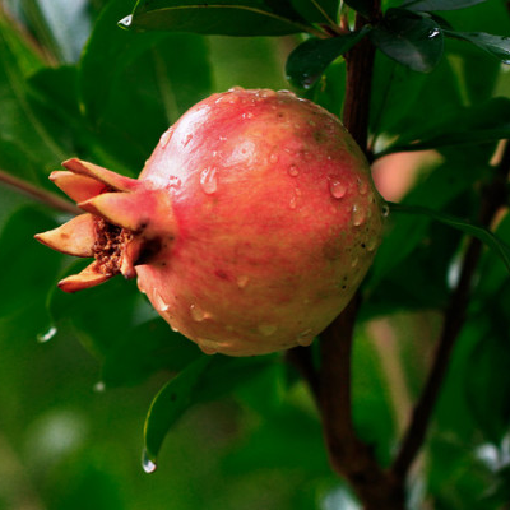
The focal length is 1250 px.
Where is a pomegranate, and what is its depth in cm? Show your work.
Location: (232, 223)
Edges: (36, 236), (380, 211)
Span in the image = sqrt((380 - 36)^2 + (236 - 211)^2) = 345 px
Real span ≈ 9.0 cm
Distance from the camera = focal length * real span / span in the image = 1250 * 9.0 / 345 = 32.6 cm
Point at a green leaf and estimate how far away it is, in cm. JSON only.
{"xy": [500, 249], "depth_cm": 34.7}
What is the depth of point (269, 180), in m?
0.32
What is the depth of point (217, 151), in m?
0.33
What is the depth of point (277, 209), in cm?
31.7
